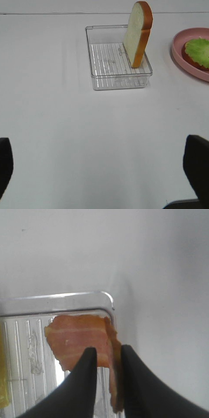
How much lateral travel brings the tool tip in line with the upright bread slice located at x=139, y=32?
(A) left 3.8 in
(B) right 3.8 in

(B) right 3.8 in

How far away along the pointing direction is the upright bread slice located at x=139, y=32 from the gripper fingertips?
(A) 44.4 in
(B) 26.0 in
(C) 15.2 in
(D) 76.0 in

(C) 15.2 in

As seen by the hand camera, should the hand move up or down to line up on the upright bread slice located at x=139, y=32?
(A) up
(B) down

(A) up

